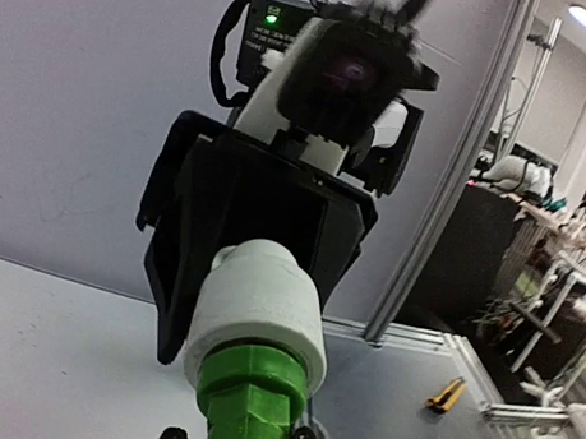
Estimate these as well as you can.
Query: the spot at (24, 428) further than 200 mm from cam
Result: yes
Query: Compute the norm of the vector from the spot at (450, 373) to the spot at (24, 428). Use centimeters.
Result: 76.8 cm
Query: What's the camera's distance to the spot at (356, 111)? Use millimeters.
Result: 153 mm
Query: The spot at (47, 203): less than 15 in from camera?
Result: no
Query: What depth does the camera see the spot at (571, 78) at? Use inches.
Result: 177.4 in
